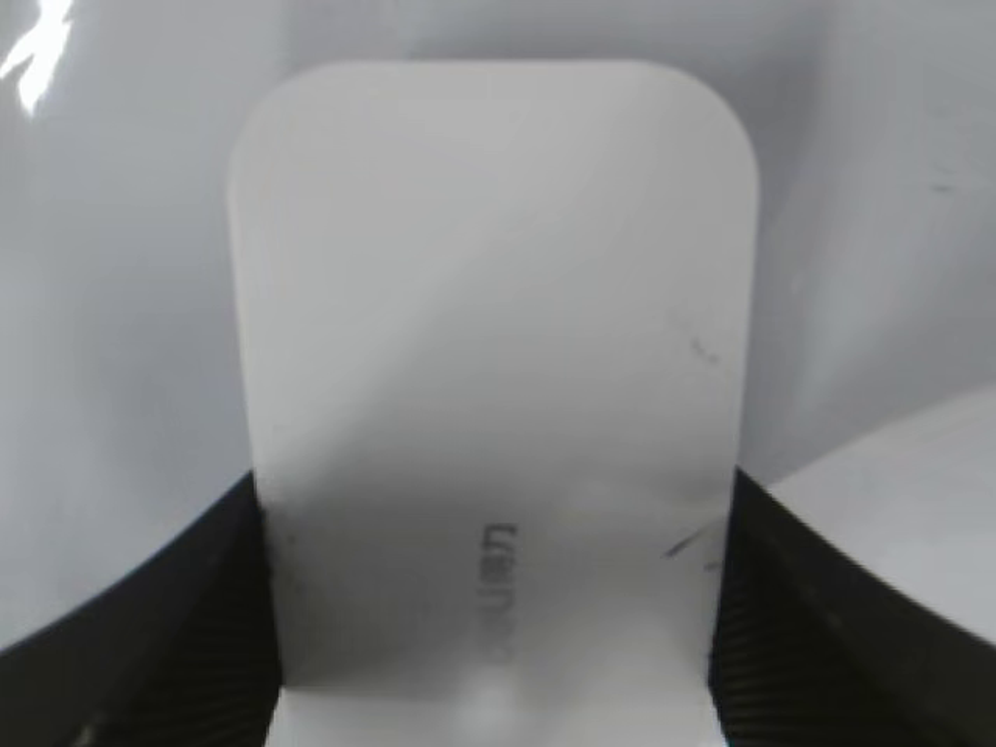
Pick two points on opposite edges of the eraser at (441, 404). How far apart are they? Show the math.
Real size ≈ 6.0 cm
Endpoints: (248, 404), (741, 404)
Size in the image = 741 − 248 = 493 px
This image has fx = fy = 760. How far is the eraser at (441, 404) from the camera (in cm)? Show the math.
Distance from the camera = focal length × real size / size in the image = 760 × 6.0 / 493 = 9.2 cm
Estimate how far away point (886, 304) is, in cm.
11.3
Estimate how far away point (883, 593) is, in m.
0.080
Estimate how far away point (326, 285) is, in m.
0.090
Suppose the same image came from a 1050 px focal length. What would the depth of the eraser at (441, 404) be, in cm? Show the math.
Distance from the camera = focal length × real size / size in the image = 1050 × 6.0 / 493 = 12.8 cm
